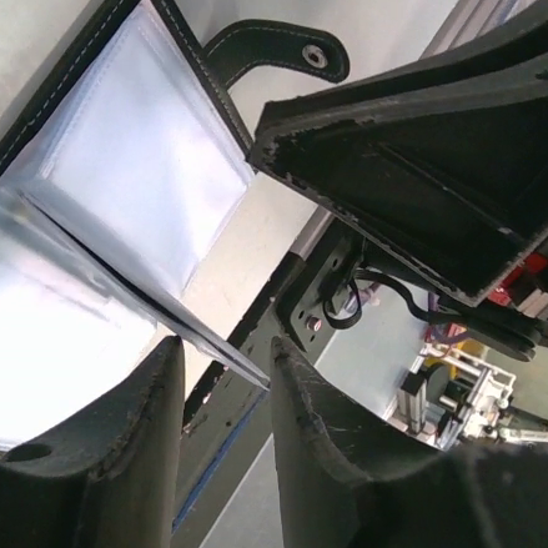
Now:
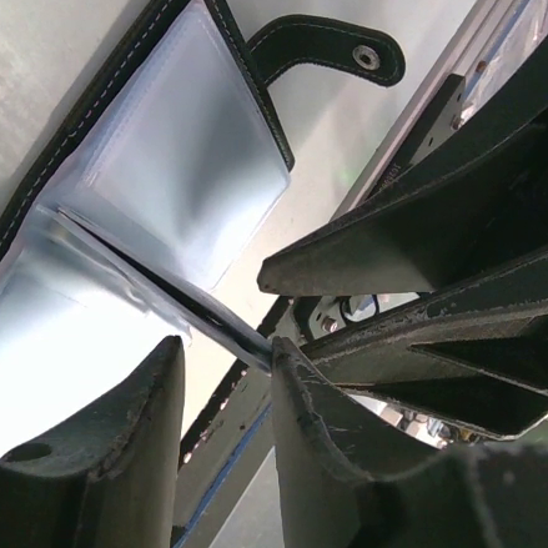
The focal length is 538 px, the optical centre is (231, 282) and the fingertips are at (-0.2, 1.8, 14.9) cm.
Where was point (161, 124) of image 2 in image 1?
[116, 118]
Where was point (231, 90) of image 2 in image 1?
[186, 89]
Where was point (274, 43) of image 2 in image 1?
[231, 46]
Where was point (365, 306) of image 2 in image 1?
[348, 305]
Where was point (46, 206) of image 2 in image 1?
[9, 188]
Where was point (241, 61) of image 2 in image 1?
[197, 62]
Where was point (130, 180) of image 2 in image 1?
[87, 171]
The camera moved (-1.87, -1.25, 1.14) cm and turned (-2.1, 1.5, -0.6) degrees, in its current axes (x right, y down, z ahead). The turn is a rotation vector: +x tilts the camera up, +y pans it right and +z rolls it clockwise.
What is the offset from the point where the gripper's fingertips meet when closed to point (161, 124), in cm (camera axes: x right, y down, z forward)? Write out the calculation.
Match in image 1: (116, 118)
Lens distortion: small
Without the rotation = (116, 118) rotated by (2.1, -1.5, 0.6) degrees = (102, 94)
Parallax in x = 102 - 161 = -59 px
Pixels from centre = 102 - 231 = -129 px
Depth = (focal length * move right - pixels from centre * move ahead) / parallax = (538 * (-1.87) - (-129) * 1.14) / (-59) = (-1006.06 - (-147.06)) / (-59) = -859 / (-59) = 14.6 cm
Right of the camera = (x - centre x) * depth / focal length = (161 - 231) * 14.6 / 538 = -1.9 cm
Down from the camera = (y - centre y) * depth / focal length = (124 - 282) * 14.6 / 538 = -4.3 cm
From the fingertips = (right, down, depth) - fingertips = (-1.9, -4.3, 14.6) - (-0.2, 1.8, 14.9) = (-1.7, -6.1, -0.3) cm
Would closing now pinch that exact spot? no
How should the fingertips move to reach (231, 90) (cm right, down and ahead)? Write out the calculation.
Match in image 1: (186, 89)
Lens distortion: small
Without the rotation = (186, 89) rotated by (2.1, -1.5, 0.6) degrees = (173, 65)
Parallax in x = 173 - 231 = -58 px
Pixels from centre = 173 - 231 = -58 px
Depth = (focal length * move right - pixels from centre * move ahead) / parallax = (538 * (-1.87) - (-58) * 1.14) / (-58) = (-1006.06 - (-66.12)) / (-58) = -939.94 / (-58) = 16.2 cm
Right of the camera = (x - centre x) * depth / focal length = (231 - 231) * 16.2 / 538 = 0.0 cm
Down from the camera = (y - centre y) * depth / focal length = (90 - 282) * 16.2 / 538 = -5.8 cm
From the fingertips = (right, down, depth) - fingertips = (0.0, -5.8, 16.2) - (-0.2, 1.8, 14.9) = (0.2, -7.6, 1.3) cm
Would closing now pinch that exact spot? no
